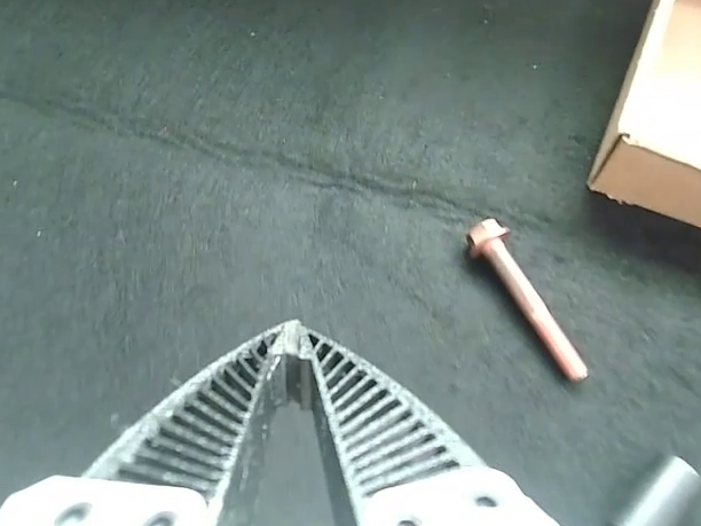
Operator: how far away is the spot at pixel (604, 496) from the camera in this shot
1) 0.116 m
2) 0.199 m
Robot: 2)
Operator: how far away is the spot at pixel (662, 503) from the camera in this shot
1) 0.197 m
2) 0.103 m
Robot: 1)
Operator: how far away is the spot at pixel (595, 355) from the camera in this shot
1) 0.058 m
2) 0.113 m
3) 0.220 m
4) 0.431 m
Robot: 3)
Operator: how far away is the spot at pixel (104, 517) from the camera in this shot
1) 0.069 m
2) 0.009 m
3) 0.036 m
4) 0.018 m
Robot: 1)
Operator: how far away is the spot at pixel (650, 183) from the camera in this shot
1) 0.114 m
2) 0.511 m
3) 0.242 m
Robot: 3)
